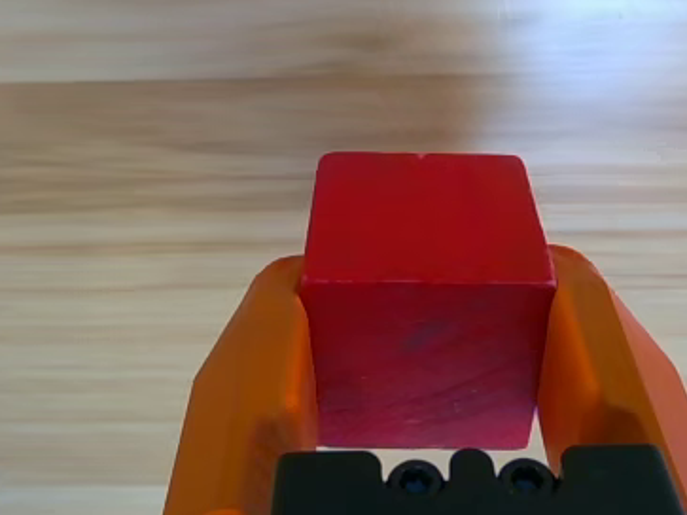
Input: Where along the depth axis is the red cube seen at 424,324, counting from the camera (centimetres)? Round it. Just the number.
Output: 12
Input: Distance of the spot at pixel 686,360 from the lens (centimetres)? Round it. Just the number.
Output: 21
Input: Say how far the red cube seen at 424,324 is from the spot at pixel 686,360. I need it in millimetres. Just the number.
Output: 131
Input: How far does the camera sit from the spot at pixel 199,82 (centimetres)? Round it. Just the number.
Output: 18
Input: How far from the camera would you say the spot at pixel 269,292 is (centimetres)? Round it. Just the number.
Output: 12
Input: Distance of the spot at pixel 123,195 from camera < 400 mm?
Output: Yes
